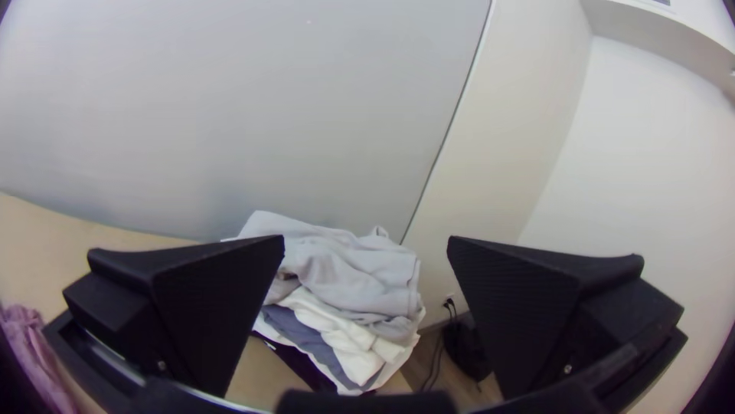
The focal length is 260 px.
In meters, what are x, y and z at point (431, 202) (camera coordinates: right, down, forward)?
(0.199, 0.083, 0.814)

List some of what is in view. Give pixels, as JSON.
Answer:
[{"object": "t-shirt", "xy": [34, 352]}]

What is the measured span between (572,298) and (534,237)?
5.179 feet

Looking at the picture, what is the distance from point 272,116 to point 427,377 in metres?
1.498

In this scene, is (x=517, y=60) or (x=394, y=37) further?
(x=517, y=60)

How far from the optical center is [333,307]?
0.839ft

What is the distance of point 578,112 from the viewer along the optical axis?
3.518ft

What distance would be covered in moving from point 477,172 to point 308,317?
0.765m

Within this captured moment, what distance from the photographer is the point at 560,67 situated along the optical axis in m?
0.862

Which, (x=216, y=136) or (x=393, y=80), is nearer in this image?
(x=216, y=136)

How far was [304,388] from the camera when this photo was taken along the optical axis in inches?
10.83

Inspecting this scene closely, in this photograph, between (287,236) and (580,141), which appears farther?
(580,141)

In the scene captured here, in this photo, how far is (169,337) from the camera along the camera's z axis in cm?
3.8

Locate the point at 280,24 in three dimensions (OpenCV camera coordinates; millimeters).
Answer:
(-165, -283, 417)

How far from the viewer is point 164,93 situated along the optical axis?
0.366 m

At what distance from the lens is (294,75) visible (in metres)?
0.478

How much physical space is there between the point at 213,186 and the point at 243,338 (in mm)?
515

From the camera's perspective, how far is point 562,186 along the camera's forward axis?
45.72 inches
